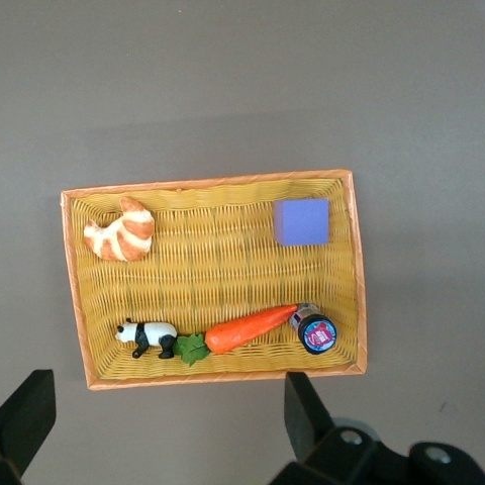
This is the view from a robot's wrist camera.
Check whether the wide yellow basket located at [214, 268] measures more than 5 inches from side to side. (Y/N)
Y.
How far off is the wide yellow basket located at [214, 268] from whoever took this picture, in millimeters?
Maybe 593 millimeters.
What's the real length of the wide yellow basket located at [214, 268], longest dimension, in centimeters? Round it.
Maybe 40 centimeters.
